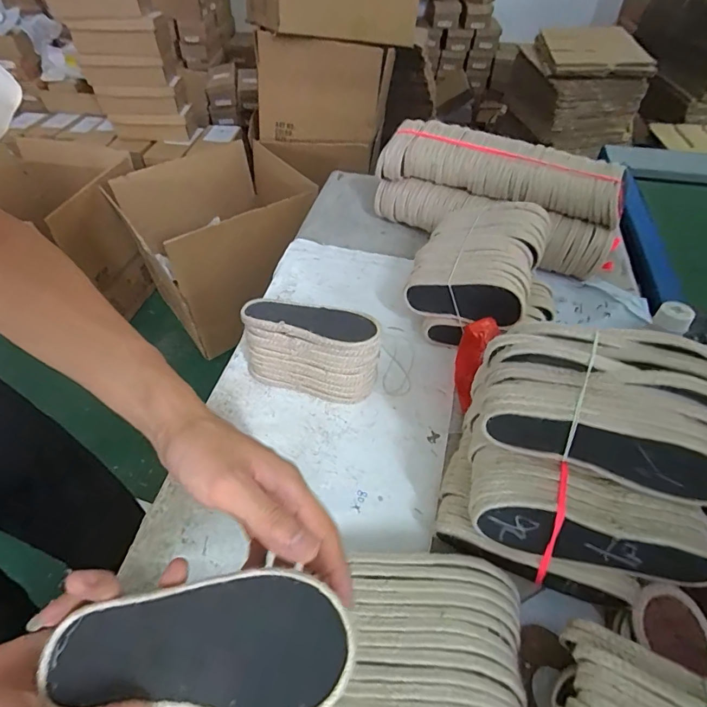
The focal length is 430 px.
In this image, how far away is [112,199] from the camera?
1252mm

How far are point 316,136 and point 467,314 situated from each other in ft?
3.645

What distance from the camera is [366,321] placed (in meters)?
0.509

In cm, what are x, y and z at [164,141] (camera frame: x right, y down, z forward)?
(-63.7, -71.4, 145.8)

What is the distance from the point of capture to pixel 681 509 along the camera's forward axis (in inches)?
12.97

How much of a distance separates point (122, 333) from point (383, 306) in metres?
0.432

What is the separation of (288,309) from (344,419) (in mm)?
154

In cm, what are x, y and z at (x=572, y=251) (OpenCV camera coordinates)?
(34.0, -15.8, 67.4)

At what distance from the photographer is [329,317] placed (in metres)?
0.520

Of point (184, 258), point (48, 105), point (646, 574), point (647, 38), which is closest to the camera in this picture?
point (646, 574)

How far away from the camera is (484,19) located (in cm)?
183.3

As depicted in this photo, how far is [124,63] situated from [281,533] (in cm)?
162.0

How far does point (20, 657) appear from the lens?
10.01 inches

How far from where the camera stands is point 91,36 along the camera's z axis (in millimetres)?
1288

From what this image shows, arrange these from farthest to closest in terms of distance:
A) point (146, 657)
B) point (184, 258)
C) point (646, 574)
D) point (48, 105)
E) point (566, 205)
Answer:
point (48, 105) → point (184, 258) → point (566, 205) → point (646, 574) → point (146, 657)

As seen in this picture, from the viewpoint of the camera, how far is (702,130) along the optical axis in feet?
4.353

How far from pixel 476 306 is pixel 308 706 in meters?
0.446

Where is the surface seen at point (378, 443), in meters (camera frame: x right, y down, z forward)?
(0.031, 0.109, 0.526)

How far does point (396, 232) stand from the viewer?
80.0cm

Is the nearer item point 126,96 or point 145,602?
point 145,602

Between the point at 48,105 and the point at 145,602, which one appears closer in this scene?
the point at 145,602

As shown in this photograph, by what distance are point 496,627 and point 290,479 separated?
22.3 cm

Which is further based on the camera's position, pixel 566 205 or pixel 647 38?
pixel 647 38
